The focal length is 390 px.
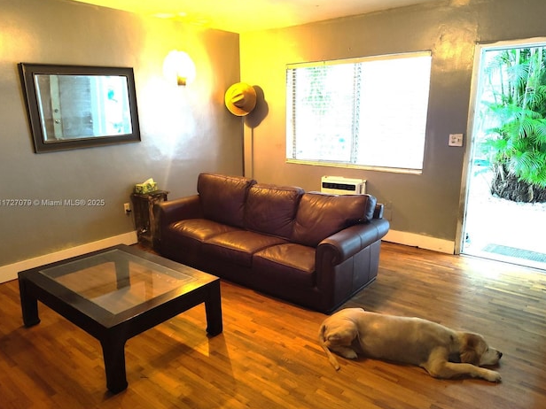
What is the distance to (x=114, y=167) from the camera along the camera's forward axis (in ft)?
13.6

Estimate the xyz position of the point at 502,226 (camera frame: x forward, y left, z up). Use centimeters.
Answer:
(503, -299, -28)

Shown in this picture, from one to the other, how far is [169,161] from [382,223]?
2703 millimetres

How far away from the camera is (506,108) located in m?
5.88

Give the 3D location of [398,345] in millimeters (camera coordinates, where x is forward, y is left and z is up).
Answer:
(2276, -738, -831)

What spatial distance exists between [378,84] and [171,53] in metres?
2.40

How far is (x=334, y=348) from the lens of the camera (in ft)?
7.79

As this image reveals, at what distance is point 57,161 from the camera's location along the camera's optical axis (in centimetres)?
369

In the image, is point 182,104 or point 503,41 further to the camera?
point 182,104

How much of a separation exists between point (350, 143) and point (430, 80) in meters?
1.13

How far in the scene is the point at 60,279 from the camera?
2557 mm

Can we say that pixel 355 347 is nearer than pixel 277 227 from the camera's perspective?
Yes

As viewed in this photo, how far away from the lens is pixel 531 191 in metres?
6.12

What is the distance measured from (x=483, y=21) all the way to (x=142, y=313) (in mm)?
3732

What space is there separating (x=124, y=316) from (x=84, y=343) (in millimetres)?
699

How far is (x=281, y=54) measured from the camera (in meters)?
4.93

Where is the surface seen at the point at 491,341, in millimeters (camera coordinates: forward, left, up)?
(2505, -1417, -888)

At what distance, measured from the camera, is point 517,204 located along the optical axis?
6.14 metres

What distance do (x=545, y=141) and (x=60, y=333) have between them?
6438mm

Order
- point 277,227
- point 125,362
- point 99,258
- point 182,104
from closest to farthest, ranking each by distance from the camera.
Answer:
point 125,362, point 99,258, point 277,227, point 182,104

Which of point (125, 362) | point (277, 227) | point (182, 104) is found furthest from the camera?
point (182, 104)

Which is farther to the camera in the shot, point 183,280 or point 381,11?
point 381,11

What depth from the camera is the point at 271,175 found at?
17.7 ft
